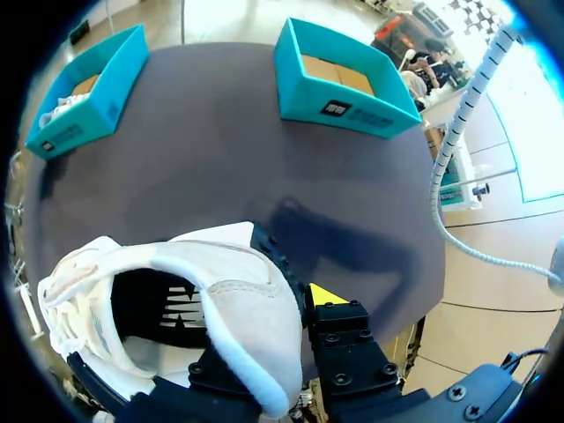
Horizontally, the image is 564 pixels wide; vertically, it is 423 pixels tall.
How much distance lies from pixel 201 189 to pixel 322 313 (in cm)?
30.9

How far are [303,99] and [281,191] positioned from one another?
0.195 metres

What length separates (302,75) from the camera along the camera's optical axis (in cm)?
24.9

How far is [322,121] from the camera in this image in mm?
403

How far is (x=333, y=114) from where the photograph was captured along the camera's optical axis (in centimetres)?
37.2

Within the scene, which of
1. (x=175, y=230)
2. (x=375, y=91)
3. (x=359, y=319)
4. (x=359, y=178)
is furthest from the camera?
(x=375, y=91)

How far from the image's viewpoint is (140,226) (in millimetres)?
259

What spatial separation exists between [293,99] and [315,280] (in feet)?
1.223

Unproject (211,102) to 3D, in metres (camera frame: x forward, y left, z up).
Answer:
(0.328, 0.184, 0.255)

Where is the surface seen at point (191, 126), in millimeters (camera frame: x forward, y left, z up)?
(310, 213, 187)

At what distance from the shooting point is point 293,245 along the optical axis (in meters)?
0.361

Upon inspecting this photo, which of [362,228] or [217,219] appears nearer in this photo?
[217,219]

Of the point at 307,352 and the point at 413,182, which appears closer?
the point at 307,352

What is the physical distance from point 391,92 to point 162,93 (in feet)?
2.177

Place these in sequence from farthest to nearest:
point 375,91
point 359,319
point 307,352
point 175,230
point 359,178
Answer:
1. point 375,91
2. point 359,178
3. point 307,352
4. point 175,230
5. point 359,319

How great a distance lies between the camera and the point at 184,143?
0.303m

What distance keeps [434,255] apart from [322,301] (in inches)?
27.26

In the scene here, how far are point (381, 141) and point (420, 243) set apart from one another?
1.179ft

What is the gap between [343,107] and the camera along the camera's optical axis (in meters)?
0.343

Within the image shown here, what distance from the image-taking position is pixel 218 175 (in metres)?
0.324

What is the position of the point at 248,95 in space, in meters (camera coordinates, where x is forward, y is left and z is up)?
(0.359, 0.108, 0.284)

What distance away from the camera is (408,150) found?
54.6 cm
